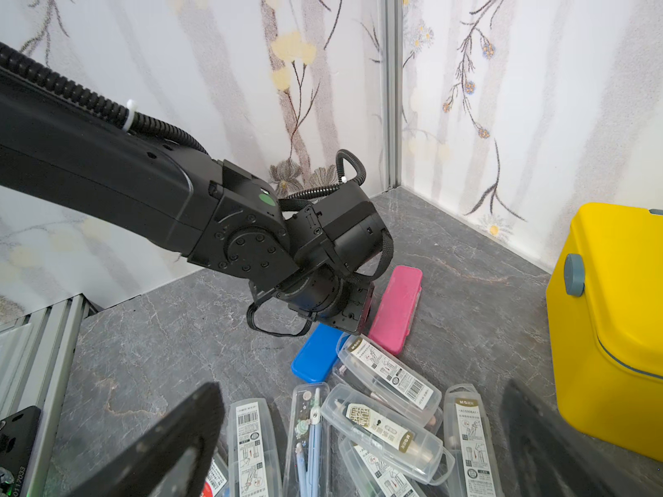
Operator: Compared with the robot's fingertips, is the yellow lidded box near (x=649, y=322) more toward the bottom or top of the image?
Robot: The yellow lidded box near (x=649, y=322) is closer to the top edge than the robot's fingertips.
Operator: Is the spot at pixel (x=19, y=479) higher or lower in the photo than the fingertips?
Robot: The spot at pixel (x=19, y=479) is lower in the photo.
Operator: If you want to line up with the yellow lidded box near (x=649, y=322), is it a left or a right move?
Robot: Pretty sure it's right.
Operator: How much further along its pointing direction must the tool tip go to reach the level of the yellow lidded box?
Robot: Around 0.118 metres to go.
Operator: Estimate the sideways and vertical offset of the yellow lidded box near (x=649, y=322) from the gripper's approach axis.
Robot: Shift 0.241 metres right and 0.072 metres down.
